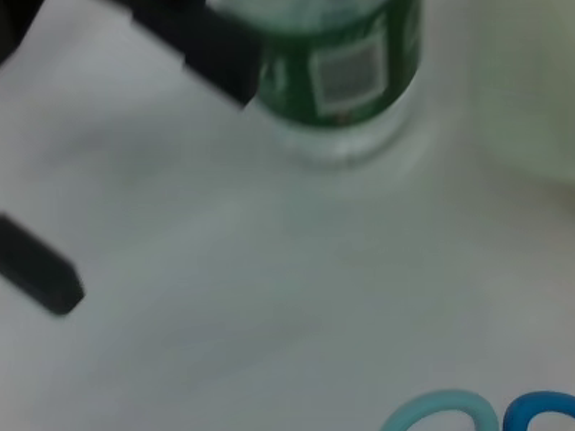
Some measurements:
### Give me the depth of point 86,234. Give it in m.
0.307

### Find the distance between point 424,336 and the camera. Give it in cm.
27.7

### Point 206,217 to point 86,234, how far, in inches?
1.7

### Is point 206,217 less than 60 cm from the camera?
yep

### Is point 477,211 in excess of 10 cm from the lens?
yep

